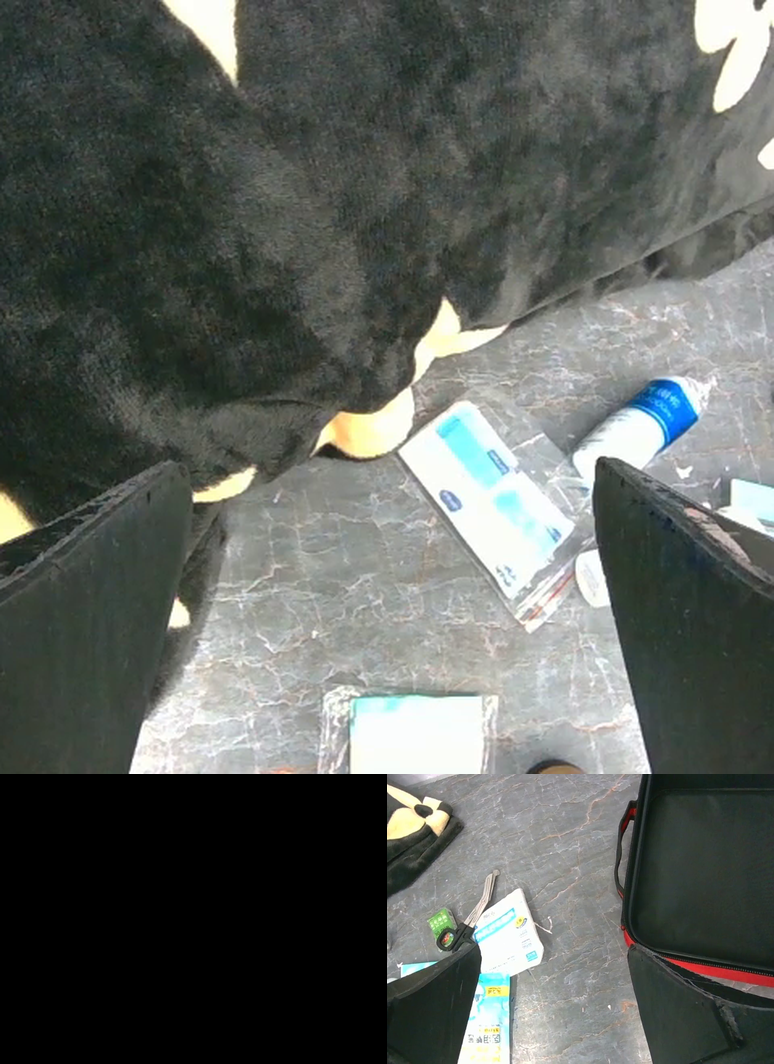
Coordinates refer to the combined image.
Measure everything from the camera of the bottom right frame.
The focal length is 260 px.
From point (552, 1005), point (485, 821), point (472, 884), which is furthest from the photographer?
point (485, 821)

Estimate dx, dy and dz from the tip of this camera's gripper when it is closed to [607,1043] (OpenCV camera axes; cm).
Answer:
(4.7, 13.2, 16.6)

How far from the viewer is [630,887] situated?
0.27m

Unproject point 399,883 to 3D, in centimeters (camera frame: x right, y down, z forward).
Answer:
(-30.5, -6.0, 41.3)

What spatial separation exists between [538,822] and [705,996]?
1.284ft

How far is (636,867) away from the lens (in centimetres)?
27.8

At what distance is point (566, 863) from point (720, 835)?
0.669 ft

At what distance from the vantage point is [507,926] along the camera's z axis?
355 mm

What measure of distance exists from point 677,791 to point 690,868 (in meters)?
0.12

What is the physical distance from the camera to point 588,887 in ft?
1.21

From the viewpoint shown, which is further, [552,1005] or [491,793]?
[491,793]

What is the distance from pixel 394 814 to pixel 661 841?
408 mm

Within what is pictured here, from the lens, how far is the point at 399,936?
1.322 ft

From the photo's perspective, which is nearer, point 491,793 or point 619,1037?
point 619,1037

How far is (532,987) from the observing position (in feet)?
1.14

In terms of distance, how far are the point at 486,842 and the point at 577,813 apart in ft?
0.51

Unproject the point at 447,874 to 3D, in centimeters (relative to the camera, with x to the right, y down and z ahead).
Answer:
(-22.3, -7.6, 41.7)

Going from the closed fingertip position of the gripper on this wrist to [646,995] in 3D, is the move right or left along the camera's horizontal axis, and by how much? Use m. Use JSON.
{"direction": "right", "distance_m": 0.046}

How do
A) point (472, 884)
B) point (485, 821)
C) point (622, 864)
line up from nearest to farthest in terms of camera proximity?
point (622, 864)
point (472, 884)
point (485, 821)

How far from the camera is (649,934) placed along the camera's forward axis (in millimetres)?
336

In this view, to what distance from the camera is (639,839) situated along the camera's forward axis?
11.19 inches

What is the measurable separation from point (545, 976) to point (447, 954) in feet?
0.53

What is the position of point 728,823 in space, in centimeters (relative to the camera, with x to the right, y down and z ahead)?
(19.1, -12.4, 35.6)

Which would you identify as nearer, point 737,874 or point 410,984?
point 410,984

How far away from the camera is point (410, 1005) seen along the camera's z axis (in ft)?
0.24

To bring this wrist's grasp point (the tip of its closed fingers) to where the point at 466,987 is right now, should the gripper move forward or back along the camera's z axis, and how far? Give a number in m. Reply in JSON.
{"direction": "back", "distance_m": 0.027}

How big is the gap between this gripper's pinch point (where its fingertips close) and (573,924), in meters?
0.21
